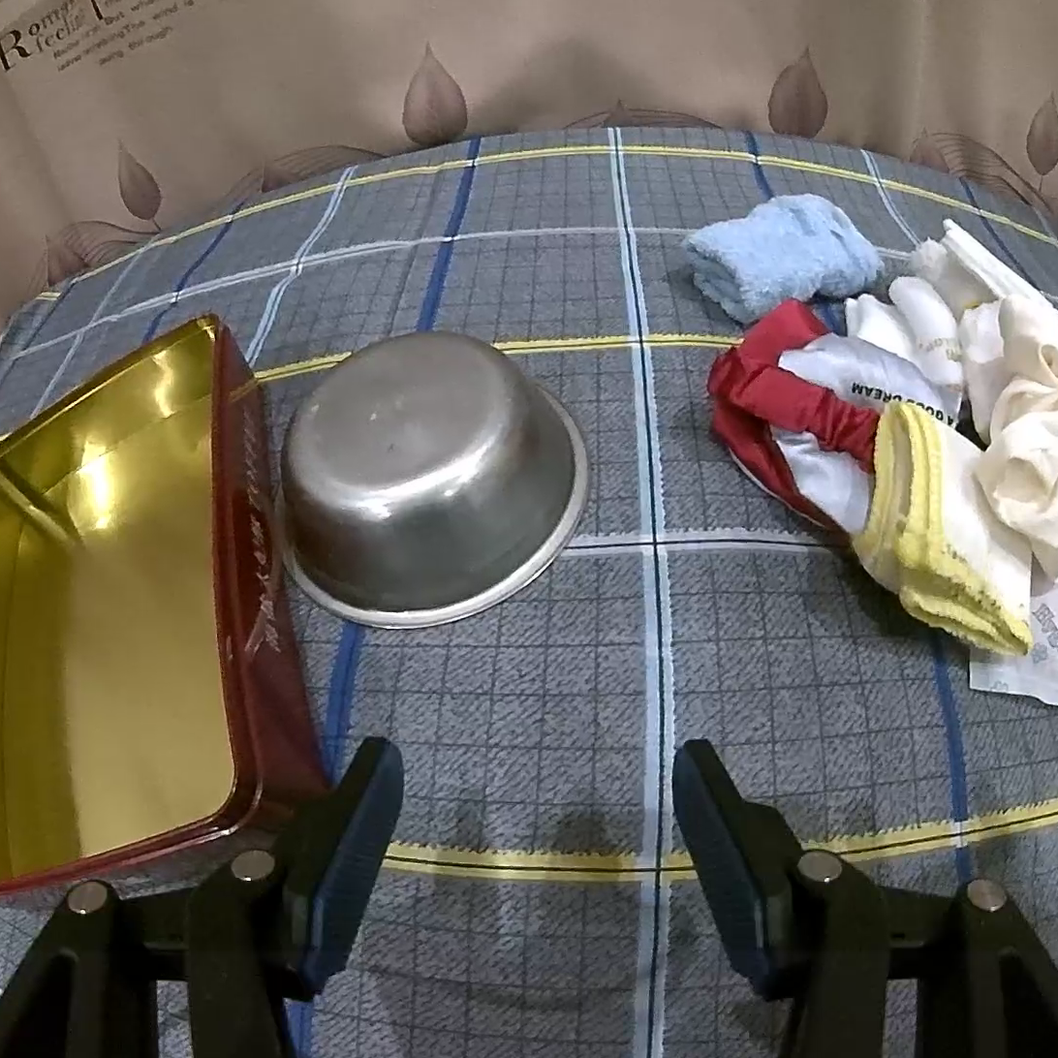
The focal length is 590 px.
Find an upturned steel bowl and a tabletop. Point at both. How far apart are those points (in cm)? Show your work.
Upturned steel bowl: at (430, 483), depth ≈ 18.0 cm
Tabletop: at (546, 697), depth ≈ 18.3 cm
Difference across the image ≈ 7.5 cm
Depth difference = 18.3 - 18.0 = 0.3 cm
Distance = √(difference across the image² + depth difference²) = √(7.5² + 0.3²) = 7.5 cm
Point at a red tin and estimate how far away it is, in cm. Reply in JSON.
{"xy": [81, 619], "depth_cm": 21.8}
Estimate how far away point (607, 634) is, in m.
0.192
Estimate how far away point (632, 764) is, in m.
0.171
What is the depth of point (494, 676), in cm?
18.9
